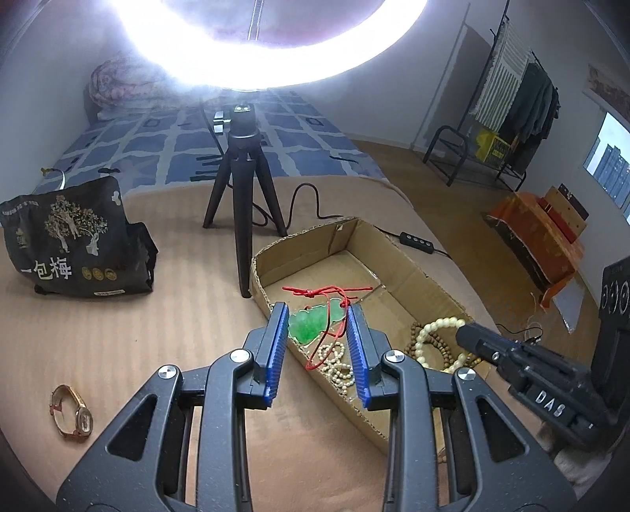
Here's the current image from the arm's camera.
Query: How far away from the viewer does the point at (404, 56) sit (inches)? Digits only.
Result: 48.0
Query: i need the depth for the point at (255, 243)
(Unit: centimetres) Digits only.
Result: 33.3
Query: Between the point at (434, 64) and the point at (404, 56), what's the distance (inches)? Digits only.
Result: 12.1
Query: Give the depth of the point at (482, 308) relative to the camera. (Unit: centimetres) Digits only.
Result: 35.3
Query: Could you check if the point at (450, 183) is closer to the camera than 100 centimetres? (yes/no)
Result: no
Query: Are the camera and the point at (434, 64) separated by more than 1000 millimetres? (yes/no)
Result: yes
